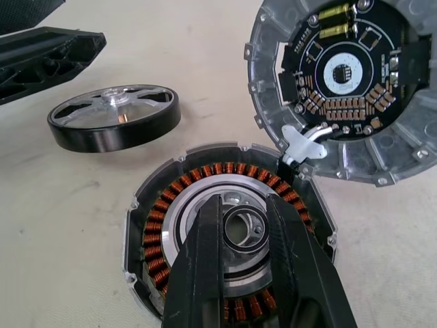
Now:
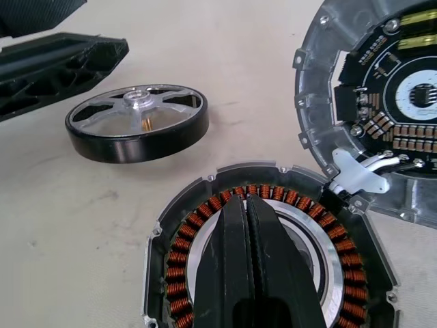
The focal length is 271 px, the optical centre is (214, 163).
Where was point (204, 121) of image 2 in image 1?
[176, 113]
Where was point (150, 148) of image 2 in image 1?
[126, 137]
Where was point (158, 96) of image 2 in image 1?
[133, 94]
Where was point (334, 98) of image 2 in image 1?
[279, 83]
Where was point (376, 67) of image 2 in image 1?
[307, 54]
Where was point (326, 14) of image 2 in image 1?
[265, 13]
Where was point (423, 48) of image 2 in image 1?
[336, 37]
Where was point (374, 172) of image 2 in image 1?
[314, 141]
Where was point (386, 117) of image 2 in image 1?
[318, 95]
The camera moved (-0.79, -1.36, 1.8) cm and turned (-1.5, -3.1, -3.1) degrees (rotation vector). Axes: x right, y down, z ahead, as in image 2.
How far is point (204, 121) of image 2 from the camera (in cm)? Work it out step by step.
In image 1: (176, 113)
Lens distortion: small
With the camera's turn undone = (176, 113) rotated by (1.5, 3.1, 3.1) degrees = (194, 104)
Shift in y = 104 - 121 = -17 px
Pixels from centre = 104 - 163 = -59 px
Depth = (focal length × move down - pixels from centre × move ahead) / shift = (271 × (-1.36) - (-59) × 1.8) / (-17) = (-368.56 - (-106.2)) / (-17) = -262.36 / (-17) = 15.4 cm
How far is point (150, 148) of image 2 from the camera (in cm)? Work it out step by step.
In image 1: (126, 137)
Lens distortion: small
With the camera's turn undone = (126, 137) rotated by (1.5, 3.1, 3.1) degrees = (143, 126)
Shift in y = 126 - 148 = -22 px
Pixels from centre = 126 - 163 = -37 px
Depth = (focal length × move down - pixels from centre × move ahead) / shift = (271 × (-1.36) - (-37) × 1.8) / (-22) = (-368.56 - (-66.6)) / (-22) = -301.96 / (-22) = 13.7 cm
